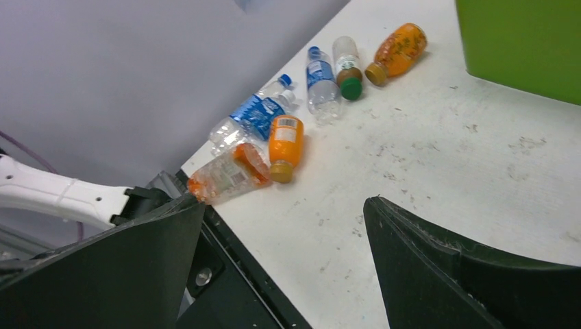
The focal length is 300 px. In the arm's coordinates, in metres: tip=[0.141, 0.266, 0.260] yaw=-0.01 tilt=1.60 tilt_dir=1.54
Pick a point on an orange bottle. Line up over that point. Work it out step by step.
Orange bottle: pixel (285, 140)
Where the gripper would land: (399, 323)
Offset right in the image ≈ -0.110 m
Offset up in the image ≈ 0.291 m
Image right, in the arm's axes = (cos(yaw), sin(yaw)) = (cos(-0.01), sin(-0.01)) = (1.000, -0.010)
Image up, in the arm's axes = (-sin(yaw), cos(yaw)) = (0.010, 1.000)
Move = offset right * image right + offset up * image up = -0.110 * (1.000, -0.010) + 0.291 * (0.010, 1.000) = (-0.107, 0.292) m
Target = tip + move = (0.141, 0.266) + (-0.107, 0.292) = (0.034, 0.558) m
Distance to move = sqrt((-0.107)^2 + 0.292^2) = 0.311 m
Lined up before moving (within 0.02 m)? 0.311 >= 0.02, so no
